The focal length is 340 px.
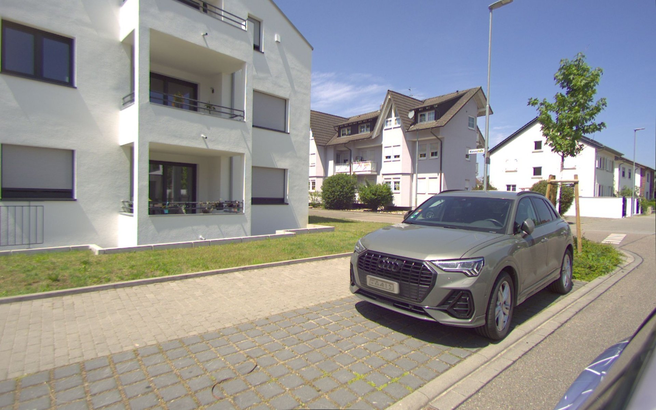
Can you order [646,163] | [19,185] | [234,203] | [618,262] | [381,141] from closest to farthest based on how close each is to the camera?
[618,262]
[19,185]
[234,203]
[381,141]
[646,163]

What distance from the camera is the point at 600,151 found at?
34.8m

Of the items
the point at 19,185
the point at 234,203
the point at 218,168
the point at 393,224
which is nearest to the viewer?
the point at 393,224

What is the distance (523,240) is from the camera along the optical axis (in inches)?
157

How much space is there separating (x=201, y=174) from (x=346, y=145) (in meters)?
24.5

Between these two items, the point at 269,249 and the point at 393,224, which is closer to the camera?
the point at 393,224

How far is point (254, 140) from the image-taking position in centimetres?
1303

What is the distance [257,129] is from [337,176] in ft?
63.2

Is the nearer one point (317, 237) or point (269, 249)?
point (269, 249)

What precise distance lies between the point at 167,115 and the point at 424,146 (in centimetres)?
2422

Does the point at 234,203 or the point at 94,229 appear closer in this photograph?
the point at 94,229

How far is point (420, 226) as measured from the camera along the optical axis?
4364 mm

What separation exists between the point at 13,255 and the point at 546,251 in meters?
9.77

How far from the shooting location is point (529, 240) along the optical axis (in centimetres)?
423

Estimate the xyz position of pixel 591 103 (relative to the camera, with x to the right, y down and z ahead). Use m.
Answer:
(5.82, -2.04, 7.36)

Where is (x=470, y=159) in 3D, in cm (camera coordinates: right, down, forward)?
(1324, -362, 3061)

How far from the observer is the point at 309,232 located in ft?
42.6

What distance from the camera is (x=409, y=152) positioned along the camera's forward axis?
30.0m

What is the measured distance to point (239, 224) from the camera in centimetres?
1093

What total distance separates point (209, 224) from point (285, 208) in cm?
444

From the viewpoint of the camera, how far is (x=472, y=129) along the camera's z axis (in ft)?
101

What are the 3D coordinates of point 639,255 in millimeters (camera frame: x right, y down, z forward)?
(8522, 1402, 9156)

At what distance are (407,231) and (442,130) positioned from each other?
2567cm
